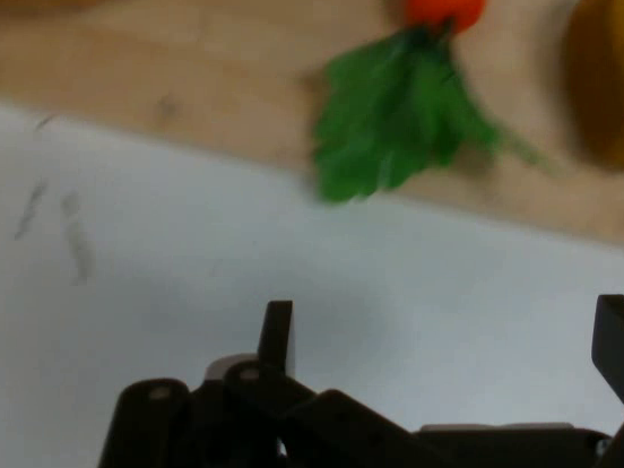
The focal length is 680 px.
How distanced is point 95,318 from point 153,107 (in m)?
0.105

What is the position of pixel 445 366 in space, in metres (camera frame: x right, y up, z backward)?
(0.063, -0.063, -0.321)

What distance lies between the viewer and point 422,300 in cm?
32.7

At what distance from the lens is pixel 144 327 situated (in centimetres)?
31.7

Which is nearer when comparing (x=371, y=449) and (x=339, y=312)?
(x=371, y=449)

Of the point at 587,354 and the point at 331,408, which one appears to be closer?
the point at 331,408

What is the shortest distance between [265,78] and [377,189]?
8.0cm

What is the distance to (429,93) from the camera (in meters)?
0.313

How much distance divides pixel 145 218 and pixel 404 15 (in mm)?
168

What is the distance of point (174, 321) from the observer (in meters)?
0.319

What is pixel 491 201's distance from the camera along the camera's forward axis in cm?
33.9

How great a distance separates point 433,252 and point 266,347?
19.4 cm

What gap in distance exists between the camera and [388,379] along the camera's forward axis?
0.318 m

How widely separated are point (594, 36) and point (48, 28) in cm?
26.5

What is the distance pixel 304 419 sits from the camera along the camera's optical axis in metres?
0.114

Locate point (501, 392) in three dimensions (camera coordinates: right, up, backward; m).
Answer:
(0.089, -0.075, -0.320)

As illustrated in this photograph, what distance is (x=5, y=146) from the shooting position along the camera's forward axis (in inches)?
13.06

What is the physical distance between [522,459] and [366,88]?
0.247 meters

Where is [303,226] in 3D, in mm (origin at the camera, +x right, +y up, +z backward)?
(-4, 4, -331)

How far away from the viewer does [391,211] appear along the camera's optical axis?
335mm
